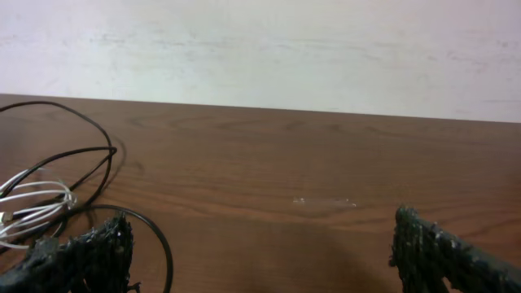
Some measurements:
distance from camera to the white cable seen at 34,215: 0.322 meters
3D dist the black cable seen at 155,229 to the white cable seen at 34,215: 0.155 meters
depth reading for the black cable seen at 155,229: 0.312 meters
